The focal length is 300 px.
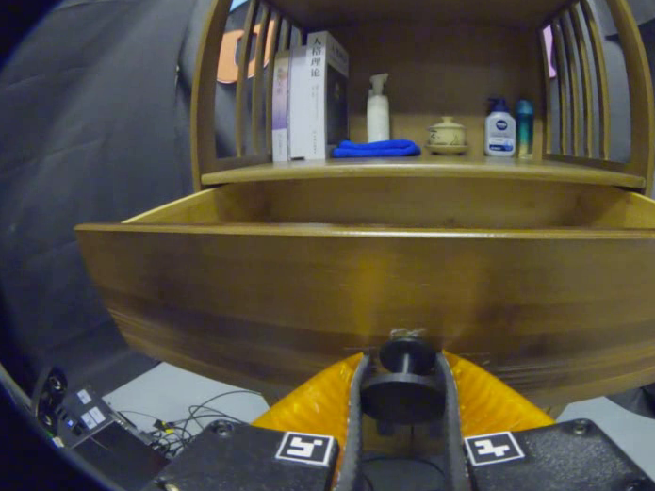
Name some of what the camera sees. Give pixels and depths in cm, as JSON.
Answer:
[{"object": "small lidded pot", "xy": [447, 135], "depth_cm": 47.9}, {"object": "drawer", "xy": [418, 288], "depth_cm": 12.8}, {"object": "wooden countertop", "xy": [550, 170], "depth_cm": 24.8}, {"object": "white pump bottle", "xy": [378, 108], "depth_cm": 53.1}, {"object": "folded blue cloth", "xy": [375, 148], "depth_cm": 46.7}]

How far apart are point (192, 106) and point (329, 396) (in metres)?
0.386

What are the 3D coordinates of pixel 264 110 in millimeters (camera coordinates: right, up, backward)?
(-129, 271, -491)

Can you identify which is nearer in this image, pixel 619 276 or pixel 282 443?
pixel 282 443

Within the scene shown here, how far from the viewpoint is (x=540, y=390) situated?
128 mm

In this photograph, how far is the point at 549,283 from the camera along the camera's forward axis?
0.111 meters

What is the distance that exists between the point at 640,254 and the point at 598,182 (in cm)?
19.0

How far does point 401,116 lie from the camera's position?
0.564 meters

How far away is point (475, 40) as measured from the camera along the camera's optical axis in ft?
1.457

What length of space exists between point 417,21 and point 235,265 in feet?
2.238

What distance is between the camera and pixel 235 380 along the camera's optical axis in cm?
18.5

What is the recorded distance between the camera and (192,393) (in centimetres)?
82.2

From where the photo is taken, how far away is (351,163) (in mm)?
333

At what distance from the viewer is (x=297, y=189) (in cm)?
41.2

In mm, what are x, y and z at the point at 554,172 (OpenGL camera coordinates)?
(221, 84, -232)

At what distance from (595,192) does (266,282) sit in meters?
0.393

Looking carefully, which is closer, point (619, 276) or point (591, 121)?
point (619, 276)

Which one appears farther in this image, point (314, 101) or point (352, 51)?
point (352, 51)
